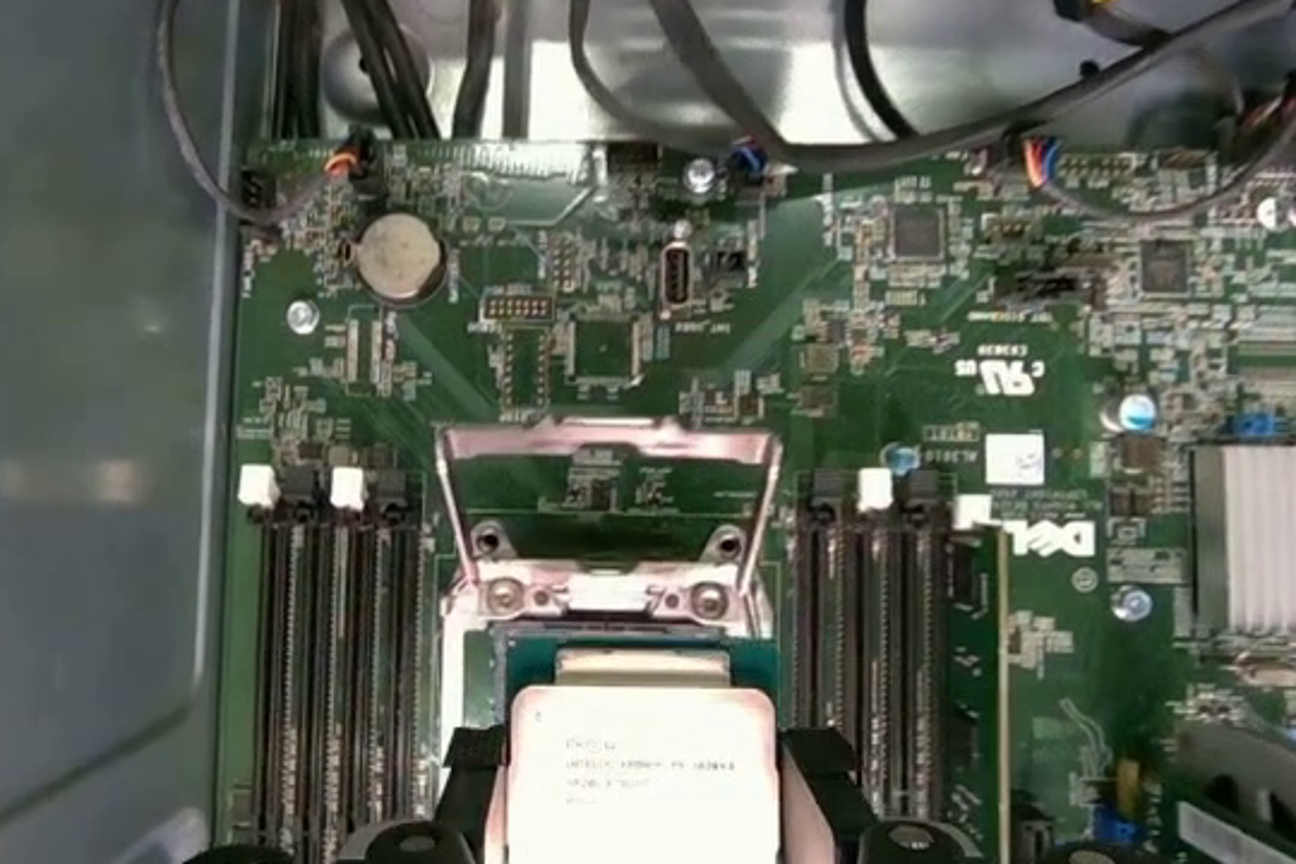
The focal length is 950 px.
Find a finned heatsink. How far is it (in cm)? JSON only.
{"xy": [1287, 541], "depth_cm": 20.7}
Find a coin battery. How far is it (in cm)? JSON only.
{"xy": [394, 253], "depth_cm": 22.3}
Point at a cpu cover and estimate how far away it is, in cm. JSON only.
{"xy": [598, 469], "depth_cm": 22.3}
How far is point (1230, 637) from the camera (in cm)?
21.5
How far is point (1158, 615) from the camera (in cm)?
21.6
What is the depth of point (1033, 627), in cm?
21.8
